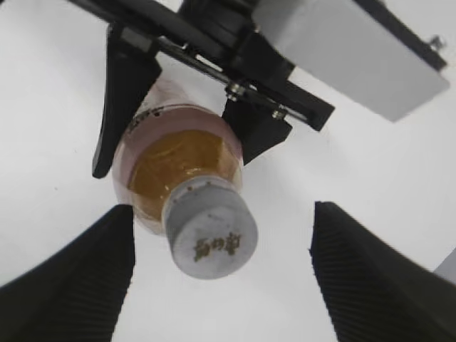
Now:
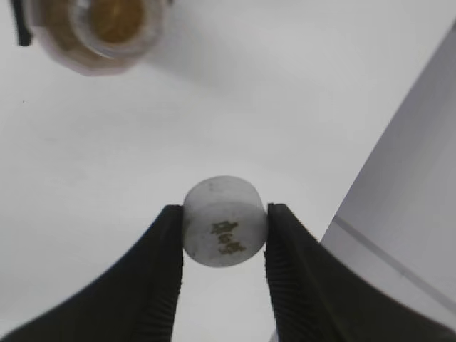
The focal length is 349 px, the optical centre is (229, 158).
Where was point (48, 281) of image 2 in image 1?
out of view
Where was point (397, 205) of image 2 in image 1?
out of view
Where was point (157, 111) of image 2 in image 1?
hidden
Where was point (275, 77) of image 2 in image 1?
[296, 203]
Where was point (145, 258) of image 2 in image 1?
on the gripper
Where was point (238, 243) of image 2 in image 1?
moved
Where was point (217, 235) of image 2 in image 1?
moved
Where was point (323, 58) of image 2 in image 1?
[346, 193]
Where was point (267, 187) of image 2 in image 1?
[269, 317]
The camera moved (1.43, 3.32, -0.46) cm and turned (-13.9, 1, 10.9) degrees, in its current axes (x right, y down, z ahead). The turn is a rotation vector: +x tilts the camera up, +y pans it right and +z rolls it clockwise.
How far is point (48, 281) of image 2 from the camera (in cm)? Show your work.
In image 1: out of view, so can't triangulate
Depth by eye ≈ 38.2 cm
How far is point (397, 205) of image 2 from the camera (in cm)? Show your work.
In image 1: out of view, so can't triangulate
Depth by eye ≈ 62.0 cm
